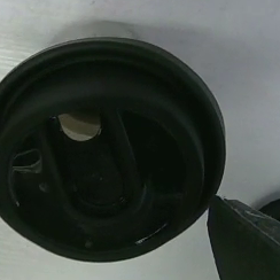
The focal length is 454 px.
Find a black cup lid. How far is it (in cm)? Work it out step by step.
Position in the image: (100, 148)
Edges: (90, 39), (110, 261)
Apparent size = √((110 - 90)² + (261 - 39)²) = 223 px
Real size ≈ 7.9 cm
Distance = focal length × real size / apparent size = 454 × 7.9 / 223 = 16.1 cm
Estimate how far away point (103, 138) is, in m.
0.148
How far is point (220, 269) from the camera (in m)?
0.130
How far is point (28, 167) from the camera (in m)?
0.152
